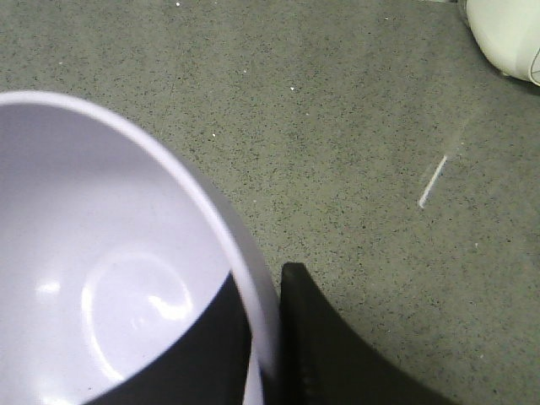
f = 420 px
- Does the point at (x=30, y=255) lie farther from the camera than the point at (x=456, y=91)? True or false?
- False
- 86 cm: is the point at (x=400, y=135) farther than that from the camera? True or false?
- False
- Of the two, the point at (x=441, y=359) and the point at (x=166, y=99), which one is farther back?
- The point at (x=166, y=99)
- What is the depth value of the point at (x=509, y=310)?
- 39.2 cm
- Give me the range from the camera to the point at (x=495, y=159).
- 49.0 cm
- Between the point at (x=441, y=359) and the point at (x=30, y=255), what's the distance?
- 33.8 cm
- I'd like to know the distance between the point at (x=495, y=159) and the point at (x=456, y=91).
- 11.4 cm
